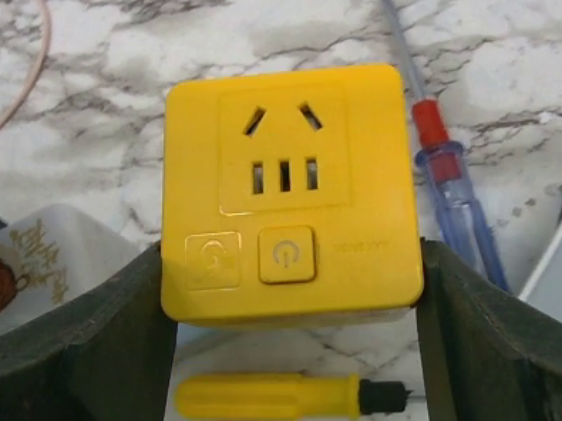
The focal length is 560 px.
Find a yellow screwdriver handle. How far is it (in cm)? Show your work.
Location: (214, 396)
Endpoints: (175, 397), (357, 397)
Span in pixels = 357 - 175 = 182 px
Real span ≈ 7.9 cm
Depth = focal length × real span / span in pixels = 560 × 7.9 / 182 = 24.3 cm
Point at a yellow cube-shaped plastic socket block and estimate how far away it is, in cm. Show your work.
Location: (289, 221)
Endpoints: (163, 212), (413, 188)
Span in pixels = √((413 - 163)² + (212 - 188)²) = 251 px
Real span ≈ 5.7 cm
Depth = focal length × real span / span in pixels = 560 × 5.7 / 251 = 12.7 cm
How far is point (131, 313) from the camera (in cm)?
10.5
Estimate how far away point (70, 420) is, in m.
0.080
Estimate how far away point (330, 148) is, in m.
0.128
